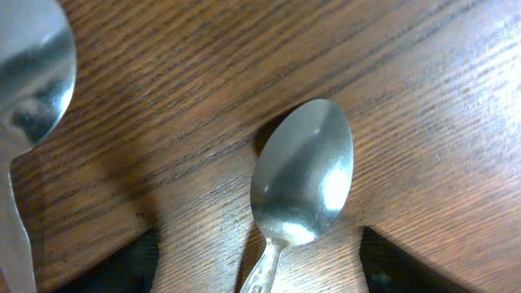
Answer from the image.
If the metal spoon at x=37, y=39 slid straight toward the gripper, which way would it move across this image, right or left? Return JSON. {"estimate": "right"}
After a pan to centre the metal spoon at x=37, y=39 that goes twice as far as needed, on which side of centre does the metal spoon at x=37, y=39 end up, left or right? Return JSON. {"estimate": "right"}
